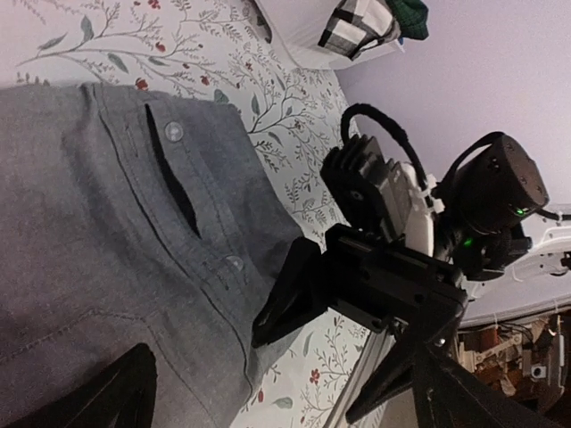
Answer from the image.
| approach-axis distance from the fingertips to the grey garment near (108, 269) | 3 cm |
| pre-approach TCP alignment for the grey garment near (108, 269) | Left: 7 cm and up: 2 cm |
